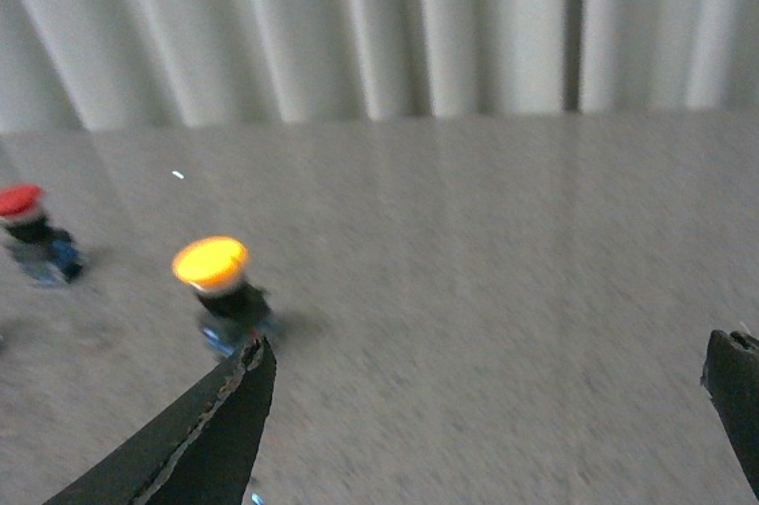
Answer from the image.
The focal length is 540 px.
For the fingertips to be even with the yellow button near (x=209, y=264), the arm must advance 16 cm.
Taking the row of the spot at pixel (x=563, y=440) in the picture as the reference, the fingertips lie above it.
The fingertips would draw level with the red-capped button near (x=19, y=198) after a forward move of 26 cm.
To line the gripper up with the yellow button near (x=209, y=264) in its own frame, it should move 13 cm to the left and 9 cm down.
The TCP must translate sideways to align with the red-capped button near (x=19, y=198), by 30 cm to the left.
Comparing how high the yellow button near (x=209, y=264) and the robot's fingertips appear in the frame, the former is higher.
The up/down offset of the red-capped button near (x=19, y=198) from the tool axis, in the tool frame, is 10 cm down.
